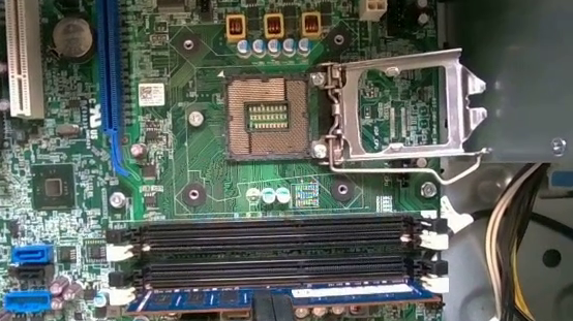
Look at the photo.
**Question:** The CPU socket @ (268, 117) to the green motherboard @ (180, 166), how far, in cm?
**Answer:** 5.1 centimeters

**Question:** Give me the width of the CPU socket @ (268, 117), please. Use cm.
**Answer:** 3.9 centimeters

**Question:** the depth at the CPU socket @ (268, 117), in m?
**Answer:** 0.205 meters

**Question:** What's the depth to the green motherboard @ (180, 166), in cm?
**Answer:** 20.7 centimeters

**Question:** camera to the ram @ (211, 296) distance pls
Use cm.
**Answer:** 19.1 centimeters

